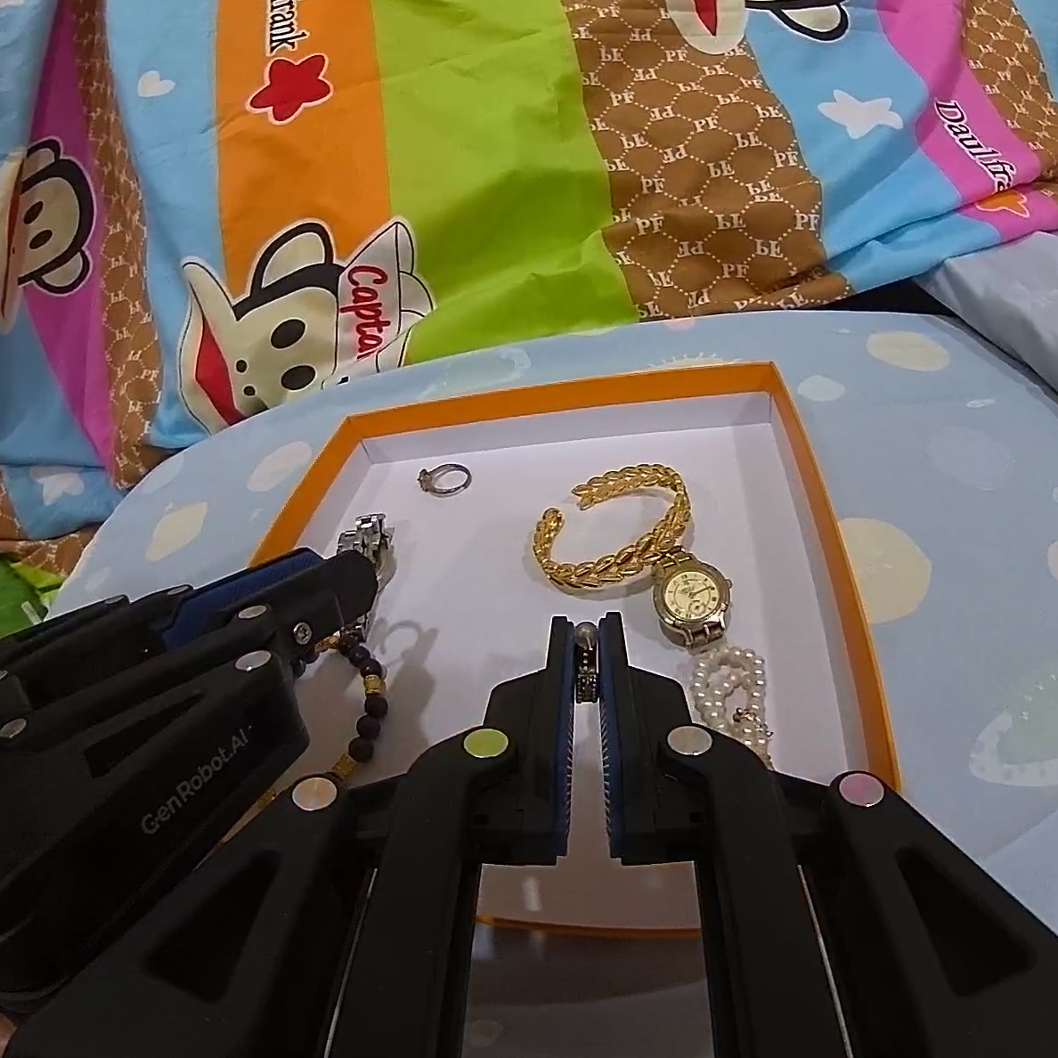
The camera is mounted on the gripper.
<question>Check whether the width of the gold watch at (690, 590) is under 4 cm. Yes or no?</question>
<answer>yes</answer>
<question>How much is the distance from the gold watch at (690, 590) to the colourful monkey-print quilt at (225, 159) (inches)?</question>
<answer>16.7 in</answer>
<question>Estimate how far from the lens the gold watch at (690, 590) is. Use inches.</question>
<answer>6.3 in or so.</answer>
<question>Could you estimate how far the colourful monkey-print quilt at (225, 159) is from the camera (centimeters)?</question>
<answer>Roughly 28.4 cm.</answer>
